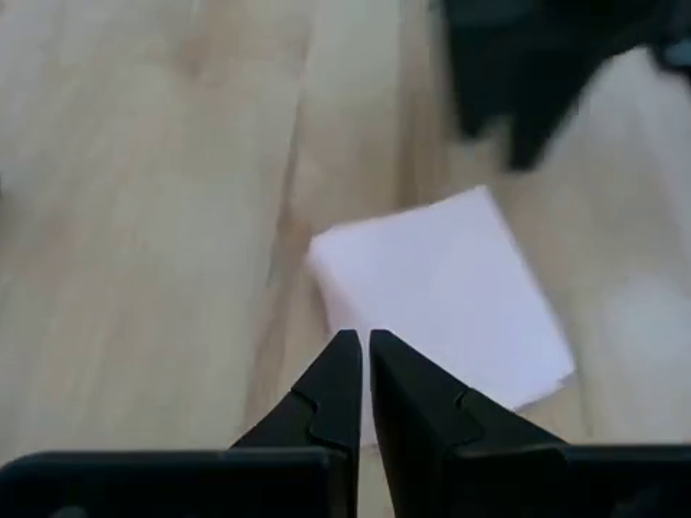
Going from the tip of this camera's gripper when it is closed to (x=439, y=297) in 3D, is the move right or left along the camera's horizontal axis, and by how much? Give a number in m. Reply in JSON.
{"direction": "right", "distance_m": 0.032}

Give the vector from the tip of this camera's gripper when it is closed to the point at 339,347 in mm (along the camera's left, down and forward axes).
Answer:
(5, -3, -16)

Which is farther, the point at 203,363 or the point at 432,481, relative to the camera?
the point at 203,363

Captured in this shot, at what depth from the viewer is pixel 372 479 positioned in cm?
14.2

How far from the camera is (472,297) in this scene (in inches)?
7.13

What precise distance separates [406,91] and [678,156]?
153 mm

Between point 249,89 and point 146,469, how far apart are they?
20.2cm

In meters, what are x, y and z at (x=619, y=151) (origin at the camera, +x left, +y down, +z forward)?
(-0.142, -0.056, 0.251)

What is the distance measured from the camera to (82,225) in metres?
0.16

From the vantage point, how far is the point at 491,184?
0.710 ft

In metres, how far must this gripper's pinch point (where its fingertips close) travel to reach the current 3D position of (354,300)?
0.06

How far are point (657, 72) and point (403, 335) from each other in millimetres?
260

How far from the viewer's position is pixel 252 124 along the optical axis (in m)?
0.20

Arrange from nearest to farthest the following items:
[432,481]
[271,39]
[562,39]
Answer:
[432,481] → [562,39] → [271,39]

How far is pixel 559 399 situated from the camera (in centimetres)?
17.1

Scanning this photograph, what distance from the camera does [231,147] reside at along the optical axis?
0.19 meters

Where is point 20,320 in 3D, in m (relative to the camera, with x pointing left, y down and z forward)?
(0.102, 0.019, 0.140)

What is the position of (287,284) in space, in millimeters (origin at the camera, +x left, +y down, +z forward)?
(21, 9, 168)

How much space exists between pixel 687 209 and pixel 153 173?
252 millimetres

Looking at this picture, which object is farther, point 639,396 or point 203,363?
point 639,396

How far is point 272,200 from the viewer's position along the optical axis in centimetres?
18.4

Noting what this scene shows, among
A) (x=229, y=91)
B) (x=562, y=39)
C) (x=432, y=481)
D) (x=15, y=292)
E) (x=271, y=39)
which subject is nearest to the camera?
(x=432, y=481)

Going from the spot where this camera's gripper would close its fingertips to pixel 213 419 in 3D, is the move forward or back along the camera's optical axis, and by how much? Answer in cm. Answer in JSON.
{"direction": "forward", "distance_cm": 3.0}

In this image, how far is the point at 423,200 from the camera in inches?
7.97

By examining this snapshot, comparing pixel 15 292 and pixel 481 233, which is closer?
pixel 15 292

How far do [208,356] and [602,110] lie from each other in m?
0.25

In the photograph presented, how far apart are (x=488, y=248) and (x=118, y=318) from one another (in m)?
0.14
